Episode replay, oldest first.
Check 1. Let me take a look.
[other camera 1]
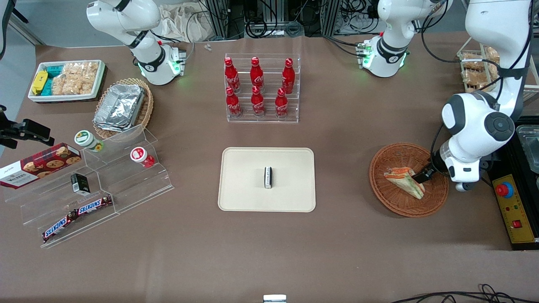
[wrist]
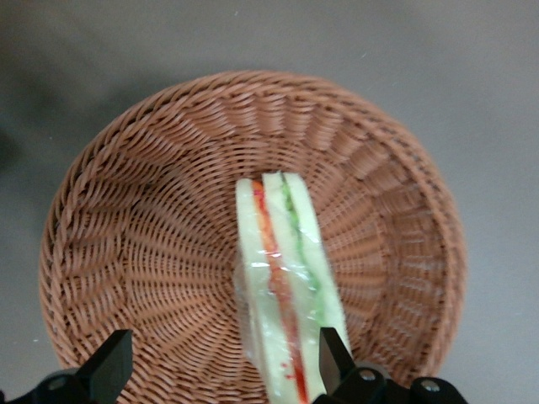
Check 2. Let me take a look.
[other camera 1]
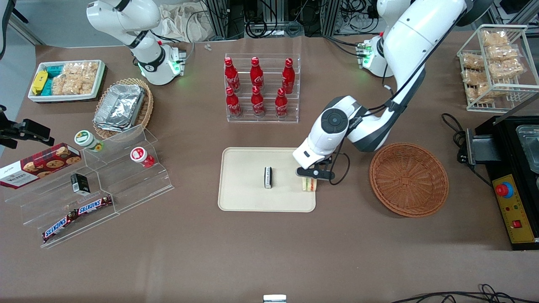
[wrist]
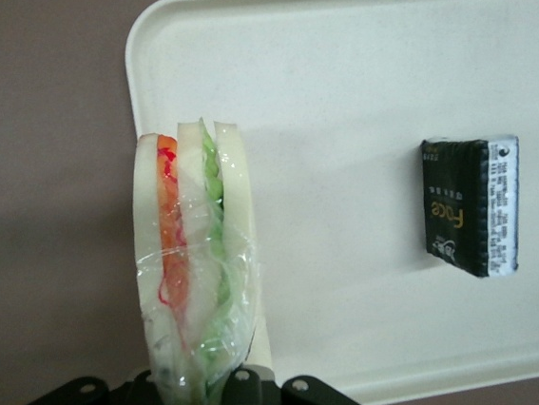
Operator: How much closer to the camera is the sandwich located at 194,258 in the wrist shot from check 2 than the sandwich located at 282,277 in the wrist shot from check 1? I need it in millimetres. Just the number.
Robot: 72
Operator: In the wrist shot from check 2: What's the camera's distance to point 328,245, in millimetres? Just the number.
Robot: 243
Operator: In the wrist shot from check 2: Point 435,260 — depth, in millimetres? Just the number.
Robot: 255
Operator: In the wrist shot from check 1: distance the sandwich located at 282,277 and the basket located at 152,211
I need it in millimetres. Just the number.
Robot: 125
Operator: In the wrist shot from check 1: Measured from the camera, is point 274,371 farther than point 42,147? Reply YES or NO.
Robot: NO
